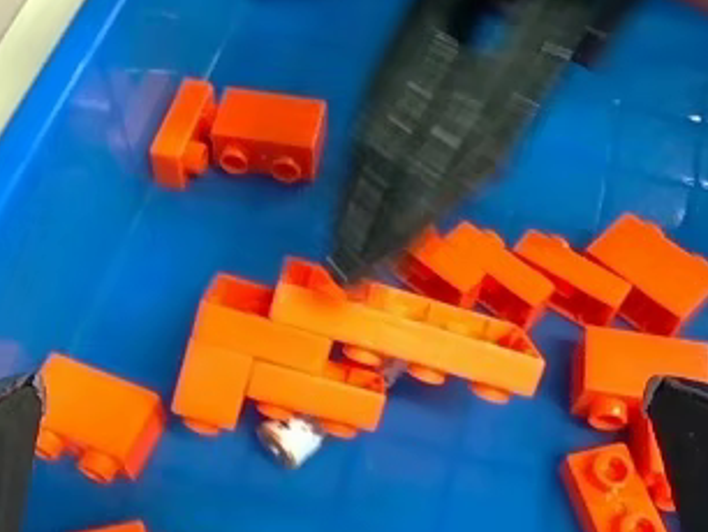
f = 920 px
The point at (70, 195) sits 21.5 cm from the camera.
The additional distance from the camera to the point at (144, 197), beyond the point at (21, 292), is 5.5 cm.
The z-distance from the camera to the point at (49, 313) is 21.4 cm.
